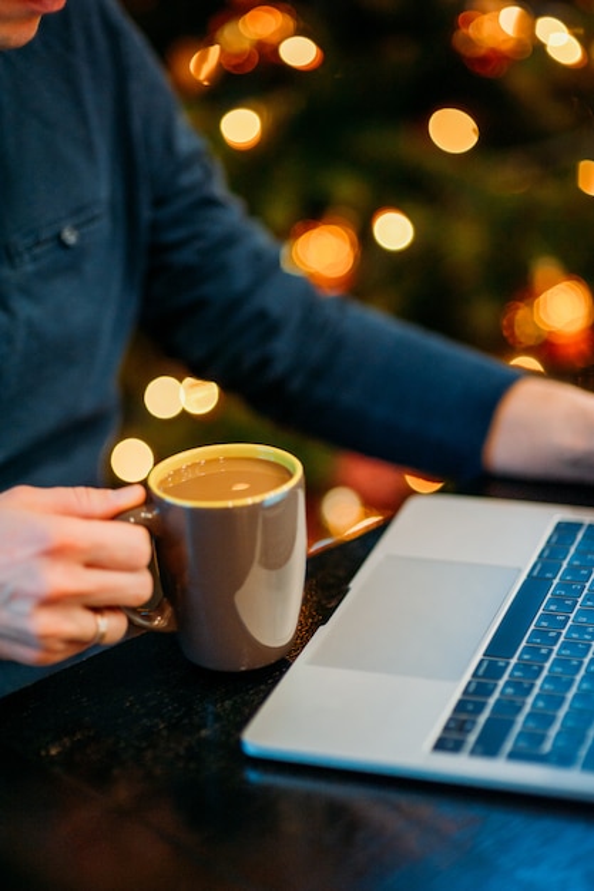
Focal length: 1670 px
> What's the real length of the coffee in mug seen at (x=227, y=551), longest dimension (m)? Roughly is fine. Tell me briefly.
Judging from the image, the coffee in mug seen at (x=227, y=551) is about 0.11m long.
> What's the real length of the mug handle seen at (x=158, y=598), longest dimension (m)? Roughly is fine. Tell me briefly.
Judging from the image, the mug handle seen at (x=158, y=598) is about 0.06m long.
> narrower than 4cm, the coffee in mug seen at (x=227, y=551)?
no
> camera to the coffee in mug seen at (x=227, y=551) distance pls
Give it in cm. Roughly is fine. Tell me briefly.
The depth of the coffee in mug seen at (x=227, y=551) is 83cm.
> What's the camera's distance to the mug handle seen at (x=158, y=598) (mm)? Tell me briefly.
The camera sees the mug handle seen at (x=158, y=598) at a depth of 871mm.
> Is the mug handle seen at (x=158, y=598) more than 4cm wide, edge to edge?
no
